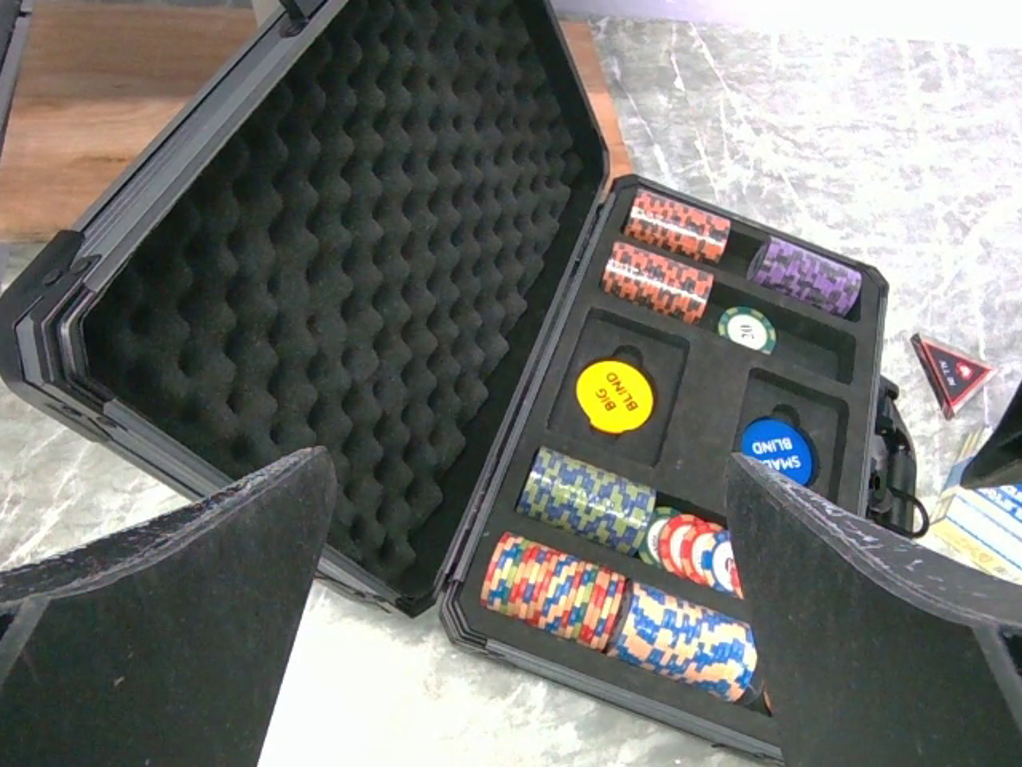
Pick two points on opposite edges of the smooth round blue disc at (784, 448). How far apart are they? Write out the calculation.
Actual size ≈ 4.8 cm
Opposite edges: (746, 428), (813, 464)
Size in the image = √((813 − 746)² + (464 − 428)²) = 76 px
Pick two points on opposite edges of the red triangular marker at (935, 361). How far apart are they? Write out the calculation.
Actual size ≈ 5.9 cm
Opposite edges: (912, 339), (971, 395)
Size in the image = √((971 − 912)² + (395 − 339)²) = 81 px
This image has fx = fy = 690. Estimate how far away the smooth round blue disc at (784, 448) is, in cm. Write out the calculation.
Depth = focal length × actual size ÷ size in the image = 690 × 4.8 ÷ 76 = 43.6 cm
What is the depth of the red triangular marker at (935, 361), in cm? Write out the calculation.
Depth = focal length × actual size ÷ size in the image = 690 × 5.9 ÷ 81 = 50.3 cm
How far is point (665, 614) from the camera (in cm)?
33.6
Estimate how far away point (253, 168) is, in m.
0.259
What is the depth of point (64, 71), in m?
0.487
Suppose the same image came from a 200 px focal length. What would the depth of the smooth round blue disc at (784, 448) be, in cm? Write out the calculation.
Depth = focal length × actual size ÷ size in the image = 200 × 4.8 ÷ 76 = 12.6 cm
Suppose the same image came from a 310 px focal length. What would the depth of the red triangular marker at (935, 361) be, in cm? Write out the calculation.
Depth = focal length × actual size ÷ size in the image = 310 × 5.9 ÷ 81 = 22.6 cm
